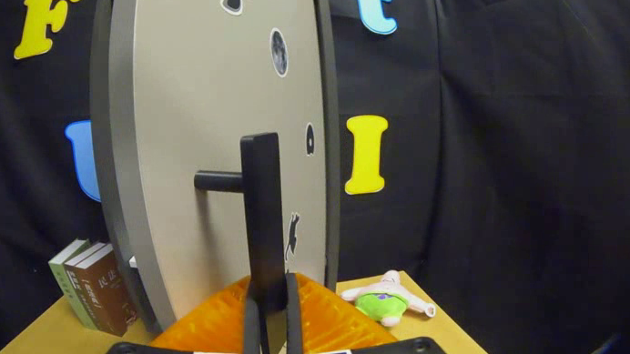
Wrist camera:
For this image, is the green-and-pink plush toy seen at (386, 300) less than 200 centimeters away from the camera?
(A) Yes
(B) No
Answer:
A
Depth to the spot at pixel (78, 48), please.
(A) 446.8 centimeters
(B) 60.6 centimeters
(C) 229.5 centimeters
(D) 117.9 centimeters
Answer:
B
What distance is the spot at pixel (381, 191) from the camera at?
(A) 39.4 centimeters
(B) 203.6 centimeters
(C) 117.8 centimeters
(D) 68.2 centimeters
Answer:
C
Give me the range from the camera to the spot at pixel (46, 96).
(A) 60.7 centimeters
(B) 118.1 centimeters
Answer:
A
